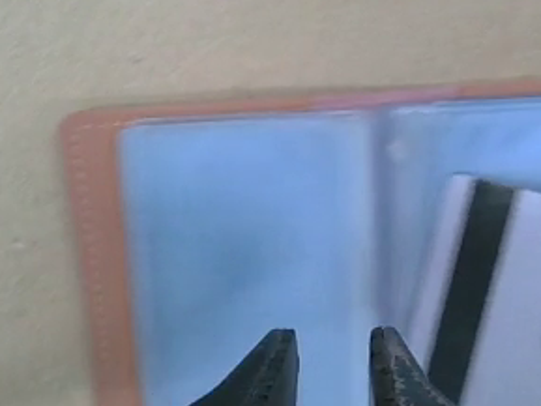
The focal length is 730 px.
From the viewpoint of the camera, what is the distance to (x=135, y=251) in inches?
7.22

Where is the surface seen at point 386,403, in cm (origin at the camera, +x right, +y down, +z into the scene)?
(1.6, 2.7, 9.8)

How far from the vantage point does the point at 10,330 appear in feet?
0.59

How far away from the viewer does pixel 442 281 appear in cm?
19.6

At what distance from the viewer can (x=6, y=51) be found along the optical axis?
0.561 ft

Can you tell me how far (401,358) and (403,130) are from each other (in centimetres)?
8.7

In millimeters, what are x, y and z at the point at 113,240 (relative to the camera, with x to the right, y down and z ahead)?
(-37, 9, 182)

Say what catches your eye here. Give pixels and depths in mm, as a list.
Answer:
- silvery grey credit card [540, 300]: 191 mm

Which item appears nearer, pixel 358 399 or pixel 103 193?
pixel 103 193

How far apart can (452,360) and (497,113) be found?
70mm

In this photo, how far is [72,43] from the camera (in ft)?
0.57

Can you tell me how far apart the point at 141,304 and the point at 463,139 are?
0.311 feet

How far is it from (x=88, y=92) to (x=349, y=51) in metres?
0.06

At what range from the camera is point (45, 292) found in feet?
0.59

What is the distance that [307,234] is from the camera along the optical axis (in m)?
0.19

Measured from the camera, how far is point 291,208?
189 mm
